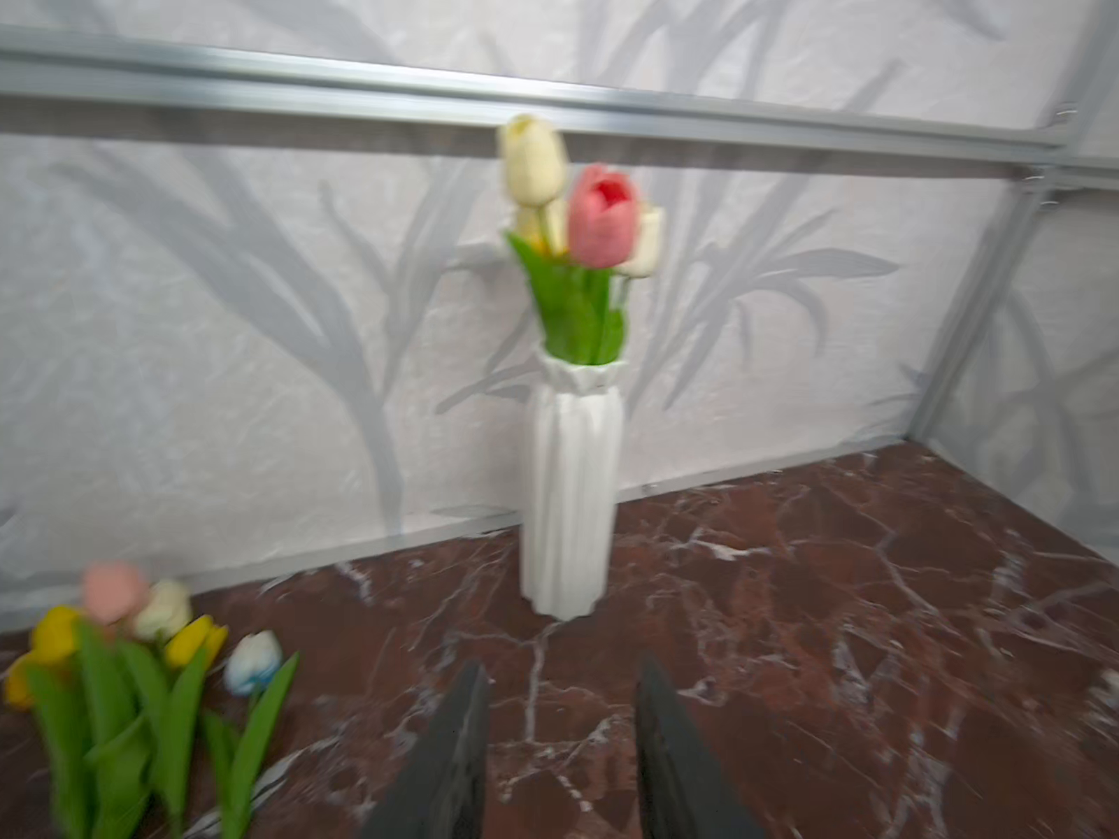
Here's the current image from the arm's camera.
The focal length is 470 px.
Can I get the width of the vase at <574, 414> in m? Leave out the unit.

0.073

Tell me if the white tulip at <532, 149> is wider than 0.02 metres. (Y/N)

Y.

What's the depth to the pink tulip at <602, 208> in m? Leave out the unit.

0.205

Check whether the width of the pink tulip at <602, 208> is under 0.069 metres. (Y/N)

Y.

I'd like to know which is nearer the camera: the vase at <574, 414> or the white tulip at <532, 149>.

white tulip

